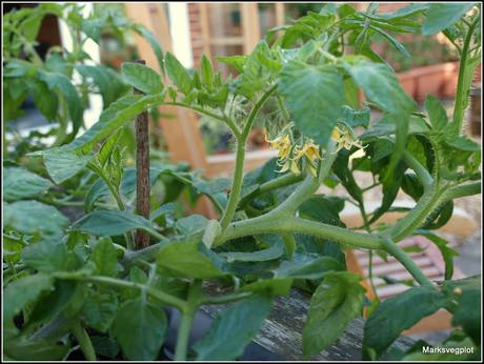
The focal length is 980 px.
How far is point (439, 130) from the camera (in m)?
0.95
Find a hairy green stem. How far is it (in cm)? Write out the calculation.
Pixel: (298, 225)
Edges: (230, 225), (378, 238)
Span in the image = sqrt((378 - 230)^2 + (238 - 225)^2) = 149 px
True span ≈ 14.9 cm
Distance = focal length * true span / span in the image = 980 * 14.9 / 149 = 98.0 cm
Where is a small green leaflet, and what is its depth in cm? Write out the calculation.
Pixel: (95, 135)
Edges: (48, 172), (161, 95)
Span in the image = sqrt((161 - 48)^2 + (172 - 95)^2) = 137 px
True span ≈ 12.0 cm
Distance = focal length * true span / span in the image = 980 * 12.0 / 137 = 85.8 cm
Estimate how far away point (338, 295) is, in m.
0.92
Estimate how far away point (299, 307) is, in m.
1.05
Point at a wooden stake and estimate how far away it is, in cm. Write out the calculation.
Pixel: (141, 172)
Edges: (141, 60), (141, 247)
Span in the image = 247 - 60 = 187 px
True span ≈ 20.6 cm
Distance = focal length * true span / span in the image = 980 * 20.6 / 187 = 108.0 cm
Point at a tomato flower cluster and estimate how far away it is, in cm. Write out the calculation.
Pixel: (308, 149)
Edges: (278, 156), (356, 139)
Span in the image = sqrt((356 - 278)^2 + (156 - 139)^2) = 80 px
True span ≈ 7.9 cm
Distance = focal length * true span / span in the image = 980 * 7.9 / 80 = 96.8 cm
